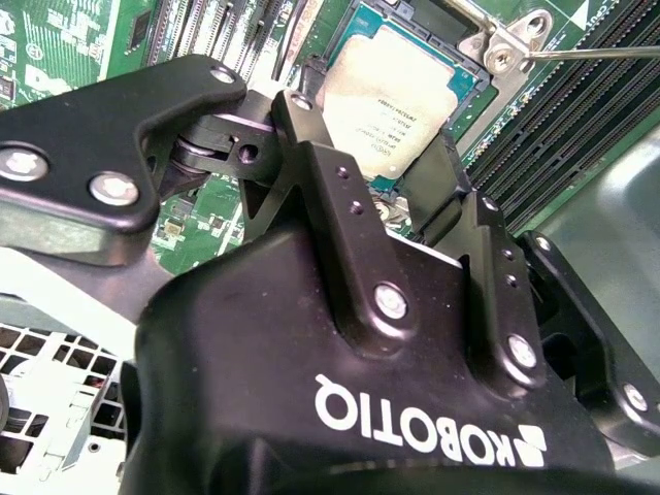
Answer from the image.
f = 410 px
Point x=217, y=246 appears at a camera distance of 192 millimetres.
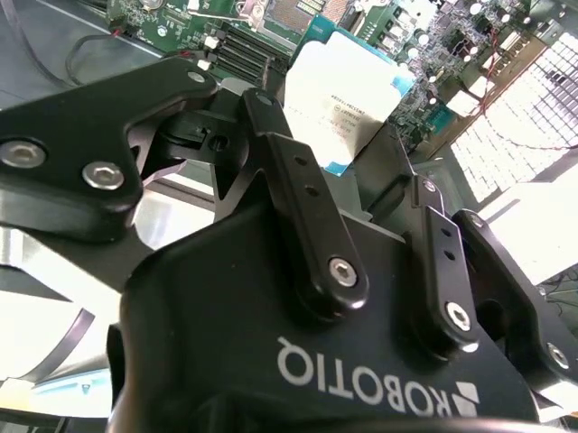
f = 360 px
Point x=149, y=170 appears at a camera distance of 100 millimetres.
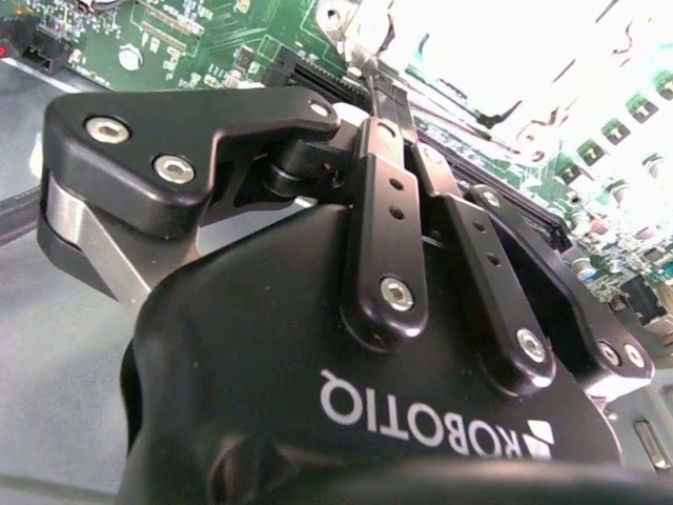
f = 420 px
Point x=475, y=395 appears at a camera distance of 64 millimetres.
